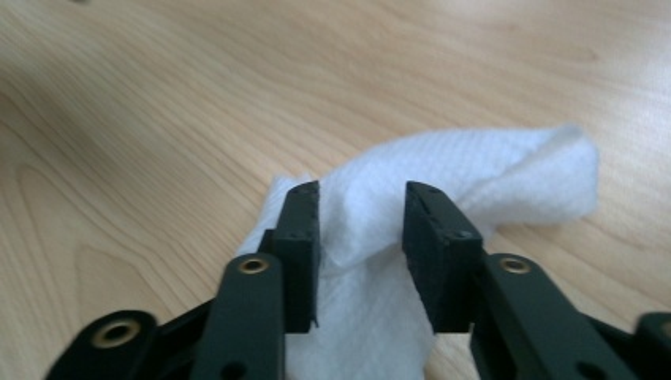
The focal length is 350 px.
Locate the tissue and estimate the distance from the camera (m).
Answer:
[477,186], 0.104 m

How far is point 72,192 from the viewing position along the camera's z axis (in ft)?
0.461

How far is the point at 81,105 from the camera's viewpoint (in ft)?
0.560

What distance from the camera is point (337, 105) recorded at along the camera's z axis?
0.527ft

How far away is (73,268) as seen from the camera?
12.2cm

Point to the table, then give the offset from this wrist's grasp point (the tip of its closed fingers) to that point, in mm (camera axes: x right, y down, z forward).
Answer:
(160, 95), offset (-96, -54, 59)

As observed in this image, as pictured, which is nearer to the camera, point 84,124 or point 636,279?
point 636,279

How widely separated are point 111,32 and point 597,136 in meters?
0.263

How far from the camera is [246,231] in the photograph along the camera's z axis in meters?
0.126

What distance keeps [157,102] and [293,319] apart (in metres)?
0.143

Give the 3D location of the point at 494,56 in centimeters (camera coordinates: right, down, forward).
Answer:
(8.2, -6.8, 17.4)

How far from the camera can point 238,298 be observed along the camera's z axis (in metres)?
0.058

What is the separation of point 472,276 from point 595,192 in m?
0.082

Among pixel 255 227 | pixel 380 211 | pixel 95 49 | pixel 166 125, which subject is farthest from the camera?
pixel 95 49

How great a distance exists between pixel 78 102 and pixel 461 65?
19.4cm

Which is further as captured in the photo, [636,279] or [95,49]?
[95,49]

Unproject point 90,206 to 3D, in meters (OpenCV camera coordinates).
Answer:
(-0.097, 0.007, 0.136)

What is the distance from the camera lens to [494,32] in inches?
7.32

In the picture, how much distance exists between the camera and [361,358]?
0.272ft
